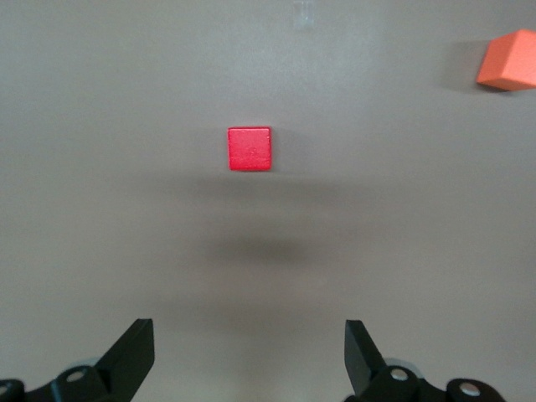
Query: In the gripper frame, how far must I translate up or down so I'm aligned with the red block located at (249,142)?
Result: up: 114 mm
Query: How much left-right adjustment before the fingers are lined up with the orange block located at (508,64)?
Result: right: 266 mm
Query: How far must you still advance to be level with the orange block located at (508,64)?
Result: 201 mm
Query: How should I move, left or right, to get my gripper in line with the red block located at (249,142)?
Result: left
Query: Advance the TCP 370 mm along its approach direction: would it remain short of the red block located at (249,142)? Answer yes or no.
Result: no
